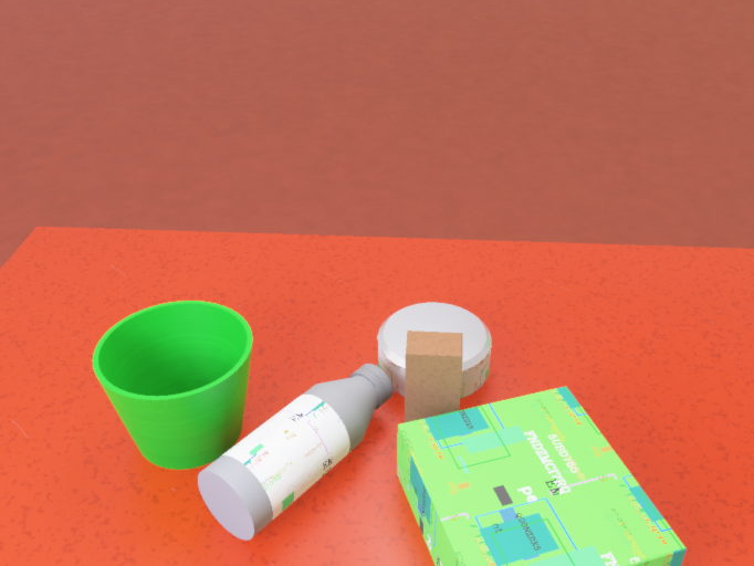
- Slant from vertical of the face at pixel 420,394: 0 deg
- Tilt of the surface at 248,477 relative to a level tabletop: 26 deg
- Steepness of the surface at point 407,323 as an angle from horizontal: 0 deg
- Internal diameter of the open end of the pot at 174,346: 93 mm
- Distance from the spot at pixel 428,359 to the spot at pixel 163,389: 200 mm
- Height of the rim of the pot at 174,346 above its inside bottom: 72 mm
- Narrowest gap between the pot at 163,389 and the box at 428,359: 99 mm
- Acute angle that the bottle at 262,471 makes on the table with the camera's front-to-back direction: 40 deg
